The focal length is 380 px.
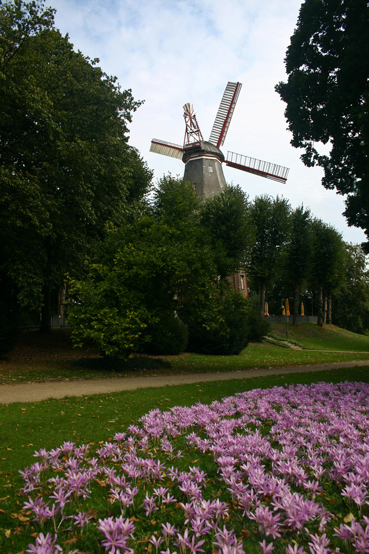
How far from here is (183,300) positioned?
53.5 ft

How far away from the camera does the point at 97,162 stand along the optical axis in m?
18.7

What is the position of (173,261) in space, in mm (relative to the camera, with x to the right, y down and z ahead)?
(-432, -595, 14773)

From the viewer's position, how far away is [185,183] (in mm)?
37812

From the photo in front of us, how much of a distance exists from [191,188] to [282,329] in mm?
19947

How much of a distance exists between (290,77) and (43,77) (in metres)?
11.2

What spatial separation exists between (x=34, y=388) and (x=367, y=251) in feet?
43.6

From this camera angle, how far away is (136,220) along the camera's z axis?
18188mm

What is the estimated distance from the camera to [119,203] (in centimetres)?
2173

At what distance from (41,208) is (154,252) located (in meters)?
4.97

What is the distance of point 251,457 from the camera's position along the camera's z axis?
4.24m

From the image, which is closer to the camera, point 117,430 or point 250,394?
point 117,430

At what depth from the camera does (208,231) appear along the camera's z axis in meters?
18.7

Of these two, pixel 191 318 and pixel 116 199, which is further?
pixel 116 199

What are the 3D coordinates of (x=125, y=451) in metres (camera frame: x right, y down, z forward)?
(-0.77, 2.27, 4.93)

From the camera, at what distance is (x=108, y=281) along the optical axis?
15.7 m

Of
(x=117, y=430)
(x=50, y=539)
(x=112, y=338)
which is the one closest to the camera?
(x=50, y=539)

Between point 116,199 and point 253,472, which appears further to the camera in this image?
point 116,199

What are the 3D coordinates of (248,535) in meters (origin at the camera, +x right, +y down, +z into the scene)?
(0.53, 2.13, 3.12)

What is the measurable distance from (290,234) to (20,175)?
106 feet

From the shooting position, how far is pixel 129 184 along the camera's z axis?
23.6m

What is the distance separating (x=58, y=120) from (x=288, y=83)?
11182mm

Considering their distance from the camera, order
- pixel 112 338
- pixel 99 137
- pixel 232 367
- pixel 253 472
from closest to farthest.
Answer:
pixel 253 472 → pixel 112 338 → pixel 232 367 → pixel 99 137
